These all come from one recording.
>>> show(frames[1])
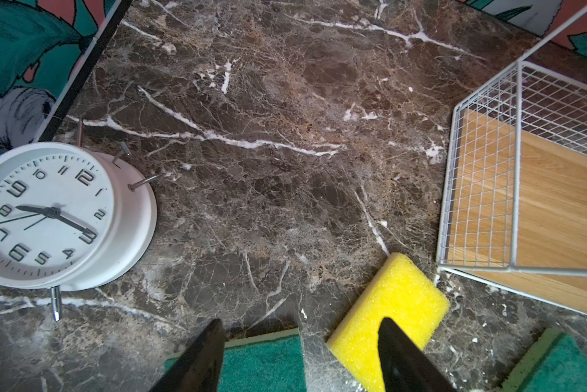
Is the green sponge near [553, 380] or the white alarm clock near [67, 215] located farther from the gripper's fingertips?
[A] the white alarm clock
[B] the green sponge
[B]
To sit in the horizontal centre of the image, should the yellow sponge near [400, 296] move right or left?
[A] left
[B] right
[A]
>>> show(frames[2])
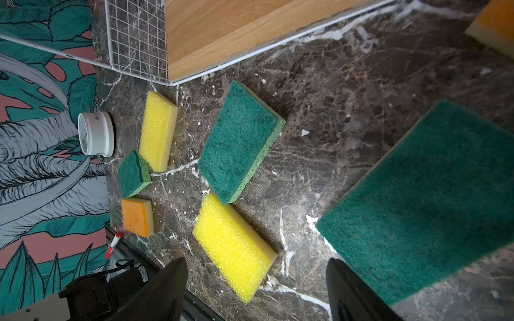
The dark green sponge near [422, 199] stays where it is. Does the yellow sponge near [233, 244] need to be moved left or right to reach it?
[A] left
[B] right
[B]
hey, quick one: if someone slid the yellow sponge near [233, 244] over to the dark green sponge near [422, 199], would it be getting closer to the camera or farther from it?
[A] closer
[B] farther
[A]
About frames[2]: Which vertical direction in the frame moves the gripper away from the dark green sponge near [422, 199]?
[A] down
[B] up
[A]
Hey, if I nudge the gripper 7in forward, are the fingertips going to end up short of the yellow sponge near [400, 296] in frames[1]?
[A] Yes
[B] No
[B]
